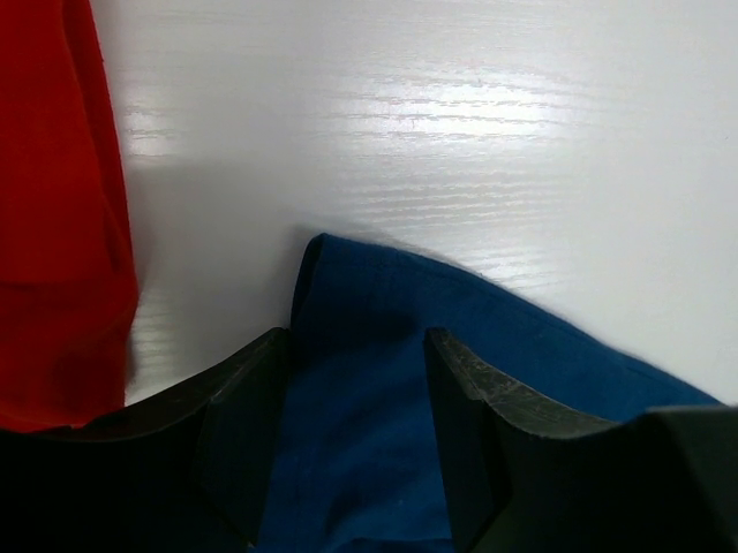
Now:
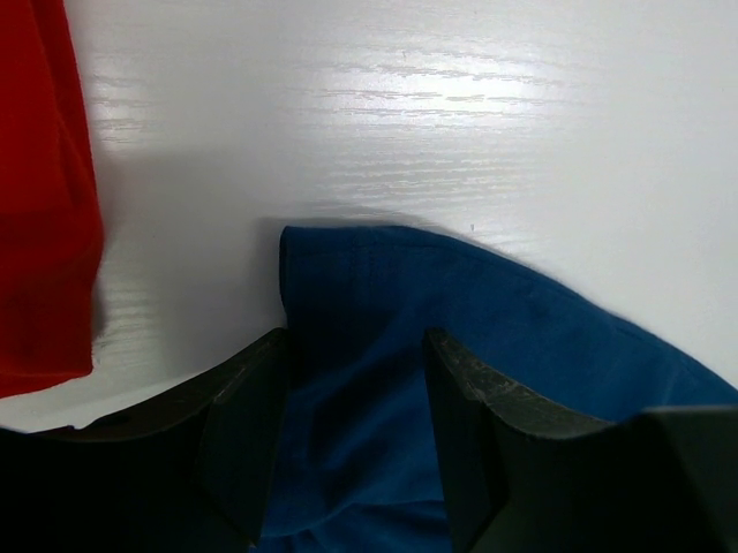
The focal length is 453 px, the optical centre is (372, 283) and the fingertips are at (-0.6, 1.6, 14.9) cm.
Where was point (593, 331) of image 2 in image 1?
[604, 372]
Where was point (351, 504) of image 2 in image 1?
[359, 536]
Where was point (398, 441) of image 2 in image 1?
[407, 469]
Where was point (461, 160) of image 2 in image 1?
[480, 190]
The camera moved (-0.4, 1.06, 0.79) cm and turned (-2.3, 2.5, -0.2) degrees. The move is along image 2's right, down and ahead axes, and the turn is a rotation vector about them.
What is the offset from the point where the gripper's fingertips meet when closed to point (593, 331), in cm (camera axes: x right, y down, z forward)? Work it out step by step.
Same point in image 1: (604, 372)
Lens distortion: small
Without the rotation = (604, 372) rotated by (2.3, -2.5, 0.2) degrees = (578, 352)
Disparity in y = 352 − 331 = 21 px
Pixels from centre = 352 − 283 = 69 px
Depth = (focal length × move down − pixels from centre × move ahead) ÷ disparity = (453 × 1.06 − 69 × 0.79) ÷ 21 = (480.18 − 54.51) ÷ 21 = 425.67 ÷ 21 = 20.3 cm
Right of the camera = (x − centre x) × depth ÷ focal length = (593 − 372) × 20.3 ÷ 453 = 9.9 cm
Down from the camera = (y − centre y) × depth ÷ focal length = (331 − 283) × 20.3 ÷ 453 = 2.2 cm
Offset = (right, down, depth) − fingertips = (9.9, 2.2, 20.3) − (-0.6, 1.6, 14.9) = (10.5, 0.6, 5.4) cm
Between the fingers? no
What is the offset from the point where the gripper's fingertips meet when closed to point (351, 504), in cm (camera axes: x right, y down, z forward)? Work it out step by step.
Same point in image 1: (359, 536)
Lens distortion: too large to triangulate
Depth by eye ≈ 17.6 cm
Right of the camera = (x − centre x) × depth ÷ focal length = (351 − 372) × 17.6 ÷ 453 = -0.8 cm
Down from the camera = (y − centre y) × depth ÷ focal length = (504 − 283) × 17.6 ÷ 453 = 8.6 cm
Offset = (right, down, depth) − fingertips = (-0.8, 8.6, 17.6) − (-0.6, 1.6, 14.9) = (-0.2, 7.0, 2.7) cm
Between the fingers? no
